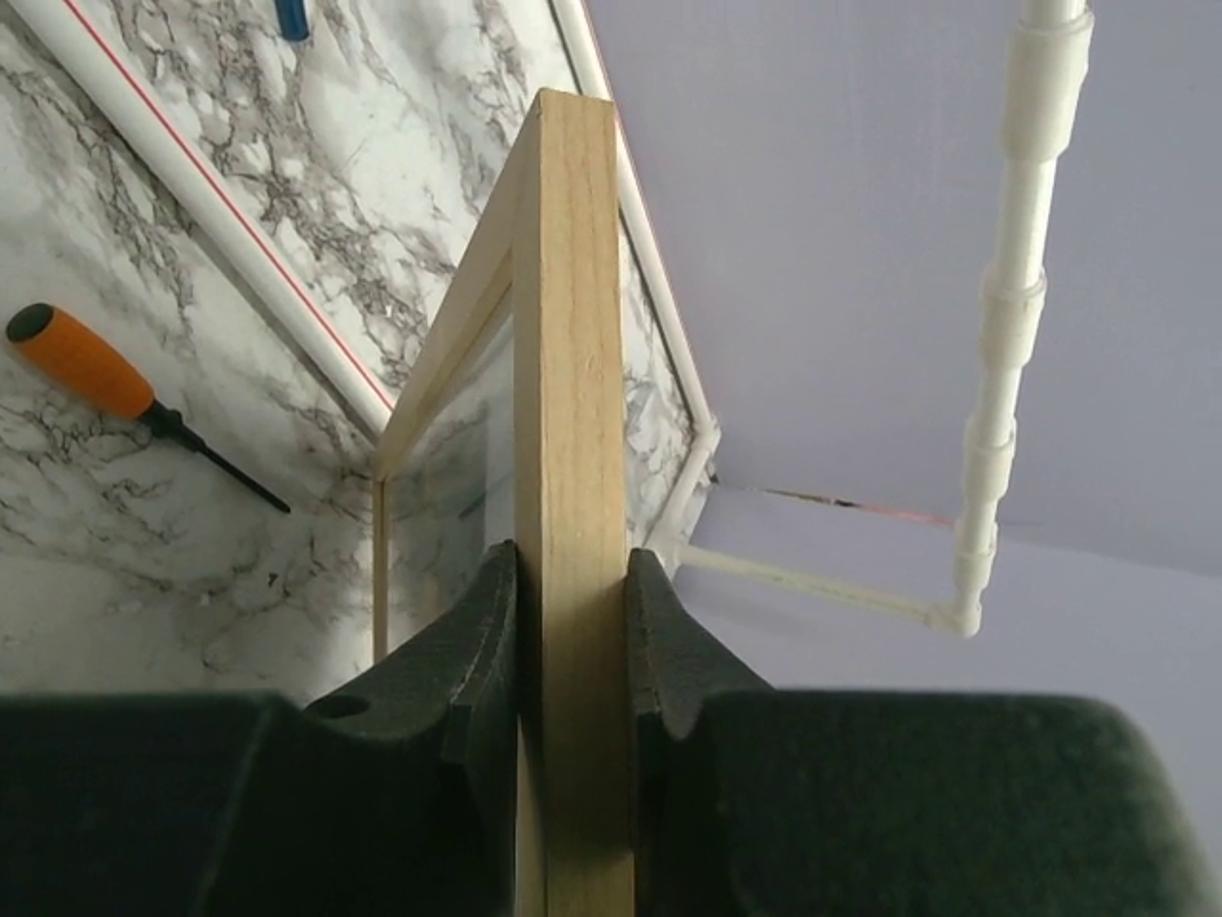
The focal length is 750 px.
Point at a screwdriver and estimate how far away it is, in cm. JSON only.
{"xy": [62, 344], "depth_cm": 32.7}
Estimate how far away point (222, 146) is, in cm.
40.0
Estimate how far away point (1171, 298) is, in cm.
63.7
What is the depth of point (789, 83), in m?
0.627
